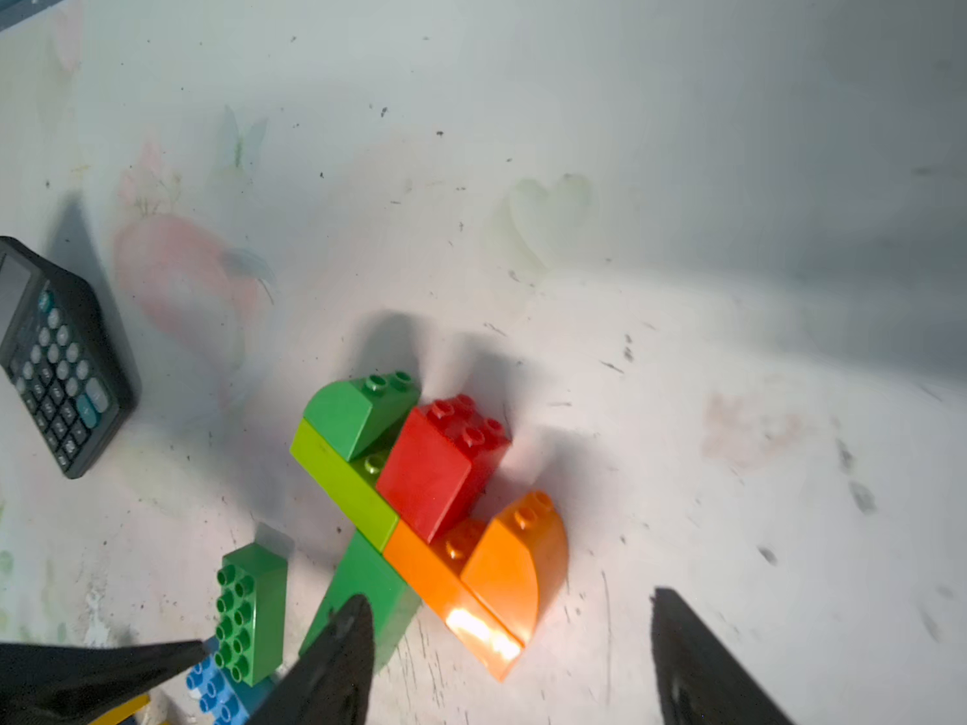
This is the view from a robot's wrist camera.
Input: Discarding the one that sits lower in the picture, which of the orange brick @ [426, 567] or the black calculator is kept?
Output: The black calculator.
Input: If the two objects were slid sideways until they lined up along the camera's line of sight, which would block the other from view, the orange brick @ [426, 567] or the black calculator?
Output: The orange brick.
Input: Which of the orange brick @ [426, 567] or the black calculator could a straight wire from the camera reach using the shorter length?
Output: The orange brick.
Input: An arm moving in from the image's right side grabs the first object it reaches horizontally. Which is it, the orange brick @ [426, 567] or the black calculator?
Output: The orange brick.
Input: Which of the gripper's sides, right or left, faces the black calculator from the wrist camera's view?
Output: Left.
